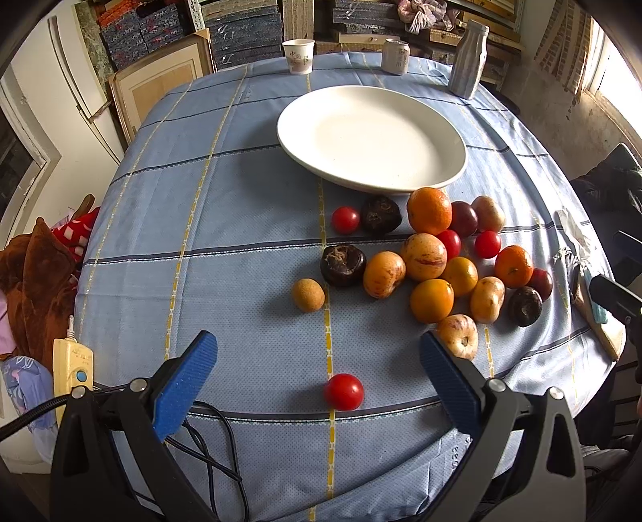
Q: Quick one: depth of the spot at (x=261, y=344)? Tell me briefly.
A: About 8.0 inches.
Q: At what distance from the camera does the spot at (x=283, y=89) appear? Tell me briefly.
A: Roughly 16.0 inches.
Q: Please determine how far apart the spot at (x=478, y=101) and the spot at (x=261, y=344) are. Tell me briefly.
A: Straight line: 26.3 inches.
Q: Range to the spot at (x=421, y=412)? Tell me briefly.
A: Maybe 6.7 inches.
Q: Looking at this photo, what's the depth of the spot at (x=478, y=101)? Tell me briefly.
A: 15.9 inches.
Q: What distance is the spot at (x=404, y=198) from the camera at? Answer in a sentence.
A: It's about 10.5 inches away.
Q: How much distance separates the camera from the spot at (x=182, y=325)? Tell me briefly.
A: Approximately 8.4 inches.
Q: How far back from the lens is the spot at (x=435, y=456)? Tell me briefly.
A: 5.6 inches from the camera.
